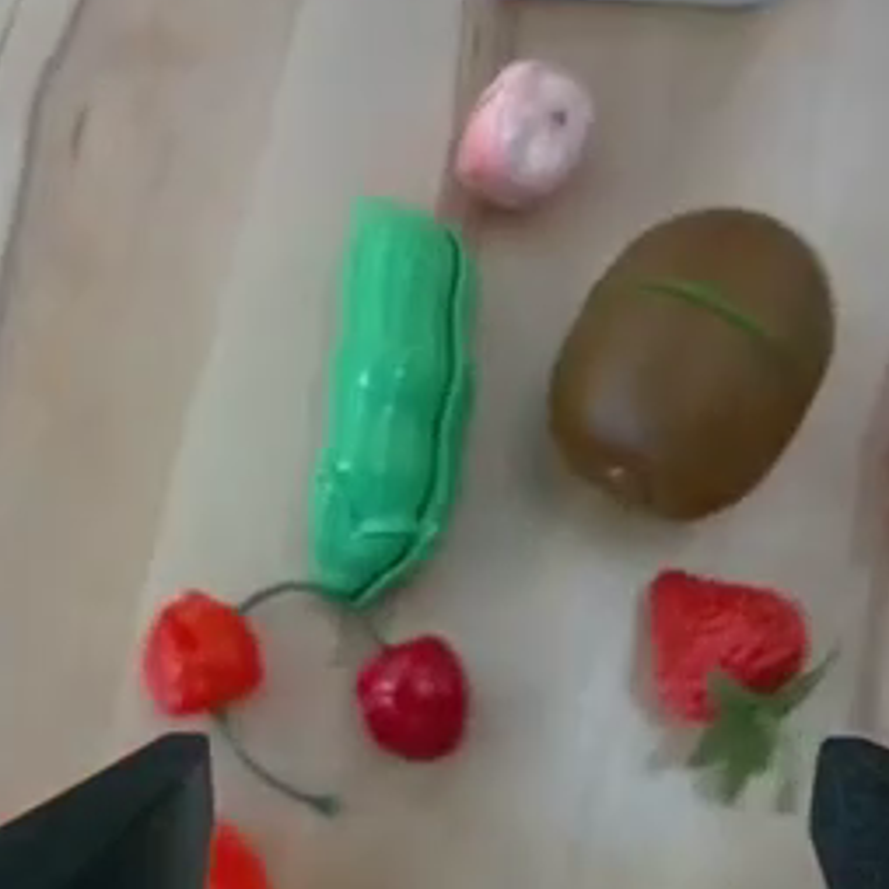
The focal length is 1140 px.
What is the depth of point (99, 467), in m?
0.257
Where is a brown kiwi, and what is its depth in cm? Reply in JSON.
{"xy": [691, 358], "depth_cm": 22.1}
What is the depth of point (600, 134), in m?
0.274
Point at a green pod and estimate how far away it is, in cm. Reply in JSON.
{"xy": [390, 400], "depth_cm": 23.6}
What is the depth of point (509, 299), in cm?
26.6
